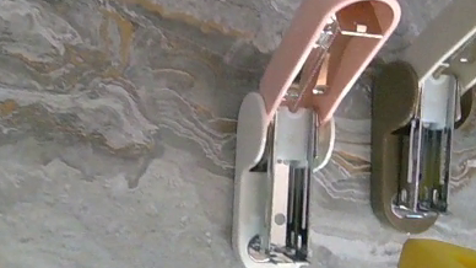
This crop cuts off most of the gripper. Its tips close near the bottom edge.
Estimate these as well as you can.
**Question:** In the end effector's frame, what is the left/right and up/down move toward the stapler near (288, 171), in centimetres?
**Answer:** The alignment correction needed for the stapler near (288, 171) in the gripper's frame is 3.2 centimetres right and 2.7 centimetres down.

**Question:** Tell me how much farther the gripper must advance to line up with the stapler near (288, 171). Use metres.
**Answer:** Along the tool axis, the stapler near (288, 171) sits beyond the tool tip by 0.069 metres.

